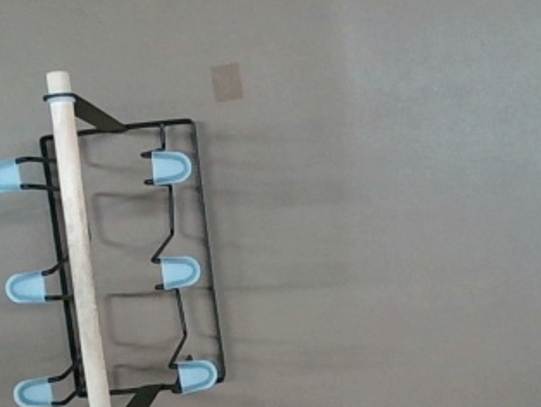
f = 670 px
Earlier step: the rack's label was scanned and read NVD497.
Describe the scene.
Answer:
A black wire rack with light blue tips on its hooks sits on the left against a plain grey surface. A pale wooden rod runs along the rack. A small brown patch is on the surface near the top, and the right side is empty.
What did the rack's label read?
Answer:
NVD497
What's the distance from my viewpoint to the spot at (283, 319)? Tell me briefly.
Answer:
Estimated at 57.8 centimeters.
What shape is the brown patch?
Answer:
Roughly square
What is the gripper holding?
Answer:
No gripper fingers are in view, so nothing can be seen being held.
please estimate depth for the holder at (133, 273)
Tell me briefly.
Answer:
I'd say 57.7 centimeters.
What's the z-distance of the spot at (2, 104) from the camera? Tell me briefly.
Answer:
Roughly 57.6 centimeters from the viewpoint.
